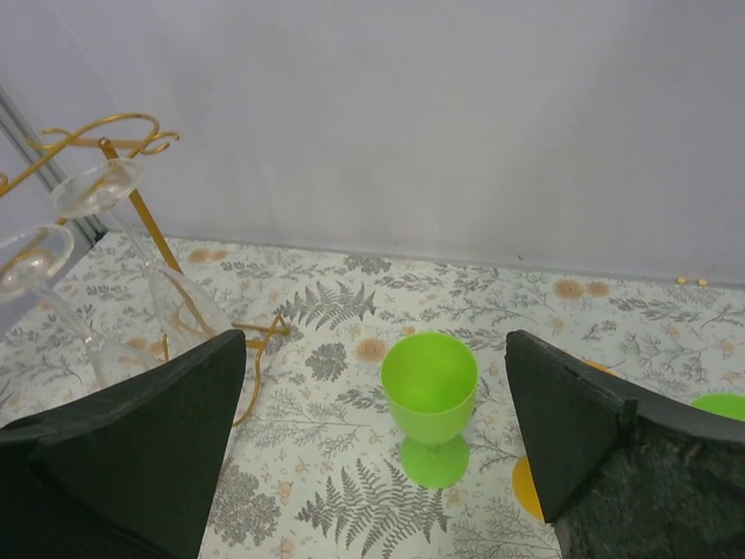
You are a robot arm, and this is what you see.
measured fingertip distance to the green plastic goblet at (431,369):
297 millimetres
